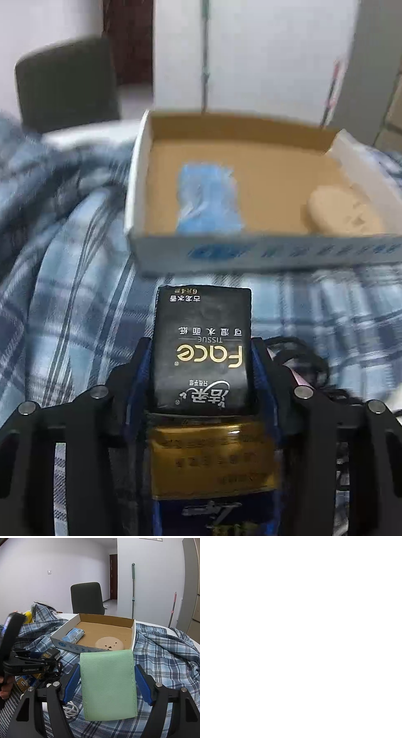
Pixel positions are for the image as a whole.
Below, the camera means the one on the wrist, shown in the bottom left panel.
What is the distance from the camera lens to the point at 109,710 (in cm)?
9.1

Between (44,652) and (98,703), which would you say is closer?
(98,703)

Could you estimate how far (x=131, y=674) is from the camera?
0.111 metres

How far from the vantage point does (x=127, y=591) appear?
3.931ft

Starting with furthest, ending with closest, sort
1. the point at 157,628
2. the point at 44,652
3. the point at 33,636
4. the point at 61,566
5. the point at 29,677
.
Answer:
the point at 61,566
the point at 157,628
the point at 33,636
the point at 44,652
the point at 29,677

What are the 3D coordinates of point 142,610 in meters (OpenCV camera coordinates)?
(0.608, -0.398, 1.231)

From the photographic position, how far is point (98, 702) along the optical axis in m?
0.096

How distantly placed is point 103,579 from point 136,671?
152.15 inches

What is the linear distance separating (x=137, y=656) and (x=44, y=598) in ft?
6.191

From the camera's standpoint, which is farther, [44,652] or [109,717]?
[44,652]

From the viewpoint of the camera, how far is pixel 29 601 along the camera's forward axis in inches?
47.38

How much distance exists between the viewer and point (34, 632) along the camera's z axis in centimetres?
29.4

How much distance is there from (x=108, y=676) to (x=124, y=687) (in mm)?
26

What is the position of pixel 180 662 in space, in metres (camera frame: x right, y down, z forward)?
(0.226, 0.069, 0.188)

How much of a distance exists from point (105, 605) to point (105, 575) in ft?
4.309

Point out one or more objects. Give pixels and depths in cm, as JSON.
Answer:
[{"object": "green pouch", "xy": [108, 684], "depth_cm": 10.6}]

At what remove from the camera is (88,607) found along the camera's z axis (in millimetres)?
1101

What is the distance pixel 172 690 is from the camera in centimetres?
5.9
